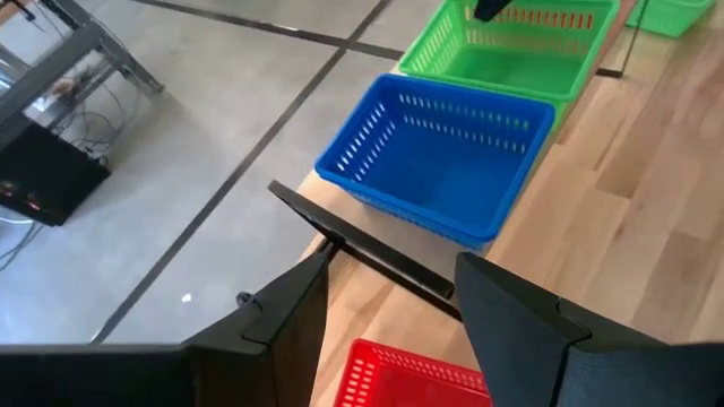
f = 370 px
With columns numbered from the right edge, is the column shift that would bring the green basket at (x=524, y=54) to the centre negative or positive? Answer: positive
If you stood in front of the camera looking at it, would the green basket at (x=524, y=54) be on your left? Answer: yes
